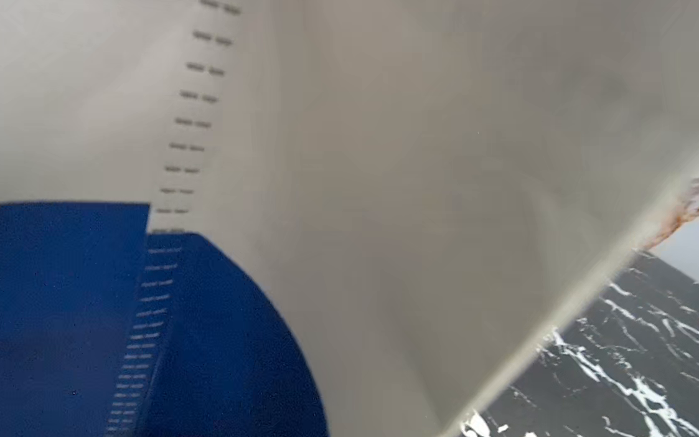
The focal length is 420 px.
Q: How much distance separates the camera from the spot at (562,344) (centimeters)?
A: 40.1
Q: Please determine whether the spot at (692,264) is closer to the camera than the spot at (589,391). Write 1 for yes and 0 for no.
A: 0
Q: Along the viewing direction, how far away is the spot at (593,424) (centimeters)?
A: 34.8
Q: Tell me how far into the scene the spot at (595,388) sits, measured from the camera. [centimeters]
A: 37.8
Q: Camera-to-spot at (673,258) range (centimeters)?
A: 62.5
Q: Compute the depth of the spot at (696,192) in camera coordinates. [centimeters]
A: 59.5
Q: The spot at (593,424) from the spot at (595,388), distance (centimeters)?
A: 3.7
